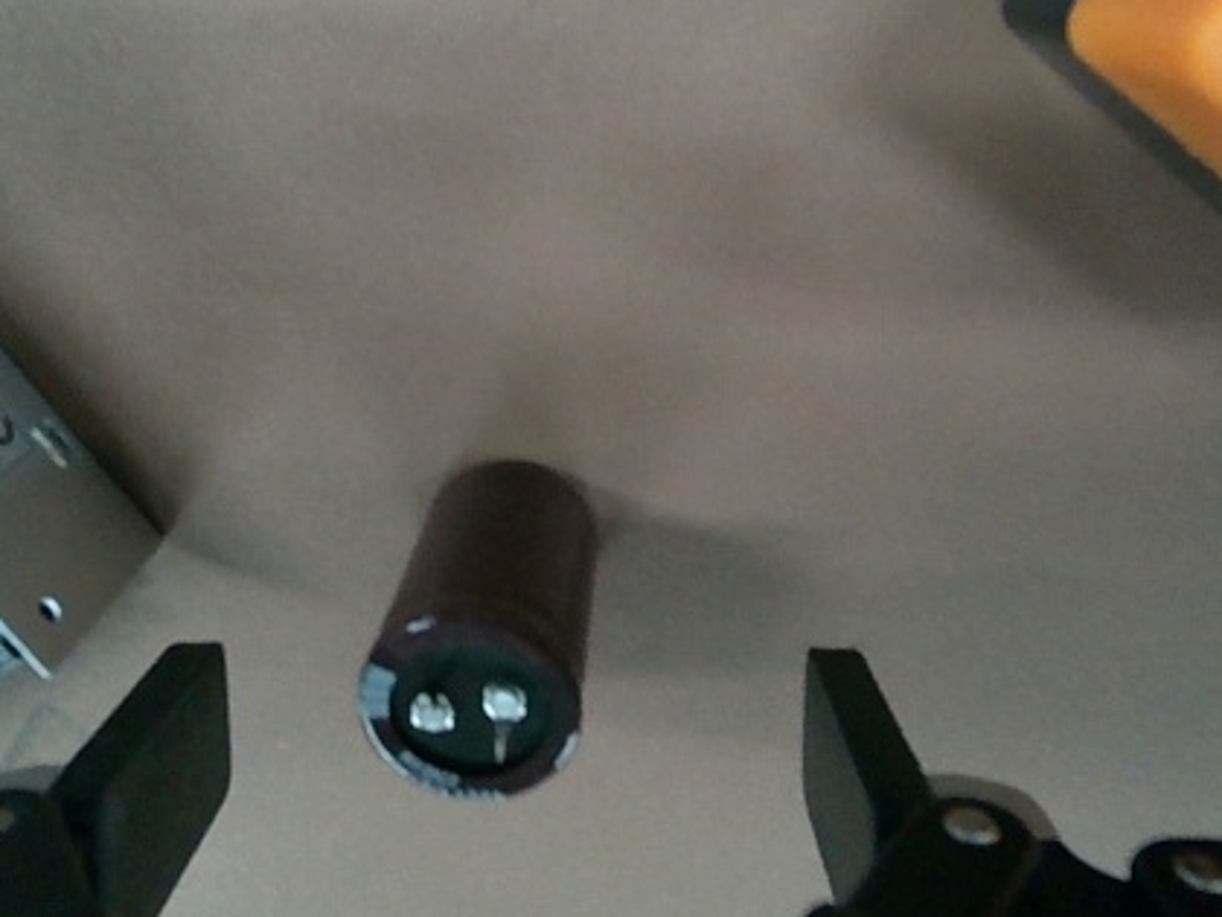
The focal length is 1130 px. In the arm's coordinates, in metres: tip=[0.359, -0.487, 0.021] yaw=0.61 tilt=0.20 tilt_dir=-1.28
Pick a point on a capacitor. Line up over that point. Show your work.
Capacitor: at (469, 694)
Spot straight below the gripper: (514, 724)
Error right in the image ≈ -0.003 m
Error up in the image ≈ 0.014 m
Image right, in the arm's axes = (cos(yaw), sin(yaw)) = (cos(0.61), sin(0.61)) = (0.820, 0.573)
Image up, in the arm's axes = (-sin(yaw), cos(yaw)) = (-0.573, 0.820)
Move = error right * image right + error up * image up = -0.003 * (0.820, 0.573) + 0.014 * (-0.573, 0.820) = (-0.010, 0.010) m
Target = tip + move = (0.359, -0.487) + (-0.010, 0.010) = (0.349, -0.477) m
Length of the move = sqrt((-0.010)^2 + 0.010^2) = 0.014 m
Lined up to begin with (within 0.02 m)? 0.014 < 0.02, so yes
